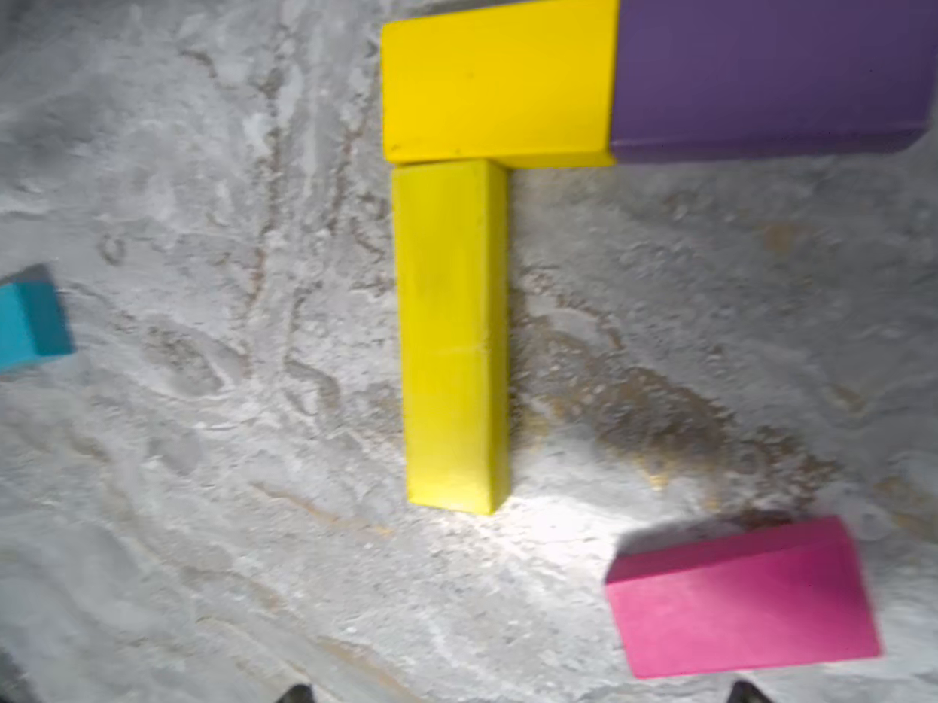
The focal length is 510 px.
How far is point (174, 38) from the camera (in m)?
0.173
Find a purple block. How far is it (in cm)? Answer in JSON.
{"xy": [775, 62], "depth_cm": 10.1}
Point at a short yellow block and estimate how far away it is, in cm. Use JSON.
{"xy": [497, 76], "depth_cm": 12.2}
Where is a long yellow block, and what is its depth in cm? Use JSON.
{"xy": [454, 337], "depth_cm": 14.1}
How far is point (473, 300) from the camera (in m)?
0.137
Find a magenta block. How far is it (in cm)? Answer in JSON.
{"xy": [740, 599], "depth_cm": 12.5}
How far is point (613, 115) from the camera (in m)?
0.114
